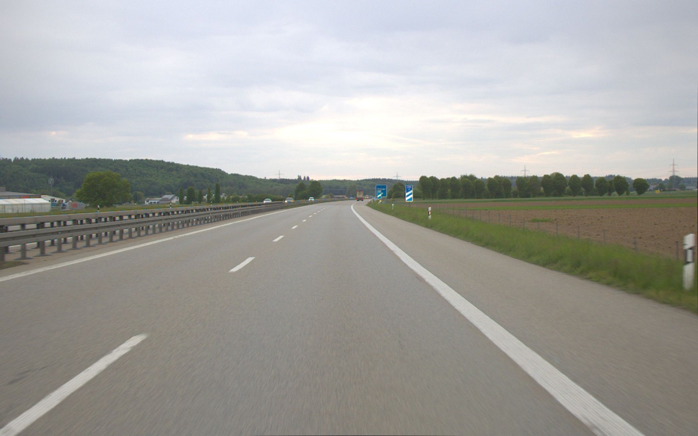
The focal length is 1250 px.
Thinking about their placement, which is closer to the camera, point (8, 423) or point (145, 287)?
point (8, 423)

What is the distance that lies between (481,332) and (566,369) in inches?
113

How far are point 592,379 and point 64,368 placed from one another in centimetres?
456

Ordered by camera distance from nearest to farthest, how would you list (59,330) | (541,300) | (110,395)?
1. (110,395)
2. (59,330)
3. (541,300)

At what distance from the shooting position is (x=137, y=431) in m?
8.08

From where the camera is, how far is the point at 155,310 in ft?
54.0

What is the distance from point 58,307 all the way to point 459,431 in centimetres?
972

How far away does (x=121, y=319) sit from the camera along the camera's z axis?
15208mm

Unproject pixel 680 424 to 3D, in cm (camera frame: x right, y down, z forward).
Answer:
(228, 144, 852)

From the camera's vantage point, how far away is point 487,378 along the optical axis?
10.7 m

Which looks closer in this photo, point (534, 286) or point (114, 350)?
point (114, 350)

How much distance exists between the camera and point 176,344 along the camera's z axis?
1273 cm

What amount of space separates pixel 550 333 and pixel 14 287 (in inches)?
389

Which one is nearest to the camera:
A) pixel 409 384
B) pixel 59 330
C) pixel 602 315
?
pixel 409 384

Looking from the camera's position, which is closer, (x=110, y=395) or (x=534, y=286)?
(x=110, y=395)

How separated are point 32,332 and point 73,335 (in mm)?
516

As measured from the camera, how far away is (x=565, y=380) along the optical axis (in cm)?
1049

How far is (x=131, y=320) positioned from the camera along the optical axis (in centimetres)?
1505

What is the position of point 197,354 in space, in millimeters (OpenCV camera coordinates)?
(-1450, 1361, 12104)

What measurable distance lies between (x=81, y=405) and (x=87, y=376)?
1365 millimetres

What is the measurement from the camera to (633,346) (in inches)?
515

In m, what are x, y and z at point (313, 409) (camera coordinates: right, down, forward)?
(-0.24, 1.42, 9.04)

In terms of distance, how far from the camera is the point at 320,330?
1424cm
